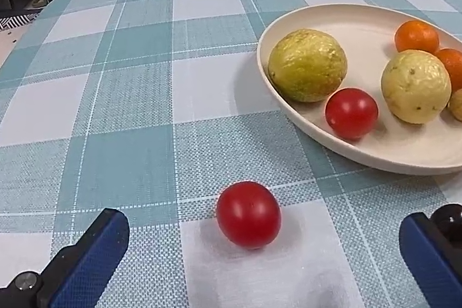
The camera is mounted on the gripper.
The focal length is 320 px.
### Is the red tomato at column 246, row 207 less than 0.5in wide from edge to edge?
nope

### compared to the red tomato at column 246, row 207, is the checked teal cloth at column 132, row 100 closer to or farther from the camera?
farther

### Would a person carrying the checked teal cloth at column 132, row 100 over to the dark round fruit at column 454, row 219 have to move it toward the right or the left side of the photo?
right

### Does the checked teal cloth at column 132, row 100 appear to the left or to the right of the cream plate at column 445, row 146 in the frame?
left

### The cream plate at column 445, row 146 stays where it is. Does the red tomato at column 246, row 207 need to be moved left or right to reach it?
right

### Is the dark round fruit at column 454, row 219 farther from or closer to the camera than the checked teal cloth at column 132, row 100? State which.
closer

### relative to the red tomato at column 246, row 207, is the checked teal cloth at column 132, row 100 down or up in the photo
up

